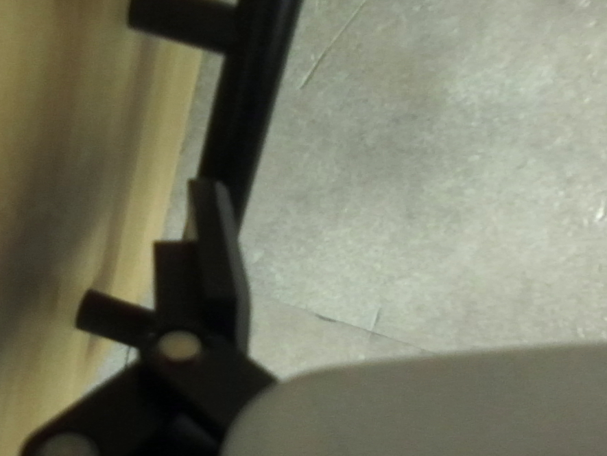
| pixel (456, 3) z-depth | 22 centimetres |
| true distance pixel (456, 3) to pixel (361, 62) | 3 centimetres |
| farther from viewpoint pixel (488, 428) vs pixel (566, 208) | pixel (566, 208) |
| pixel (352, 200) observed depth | 25 centimetres |
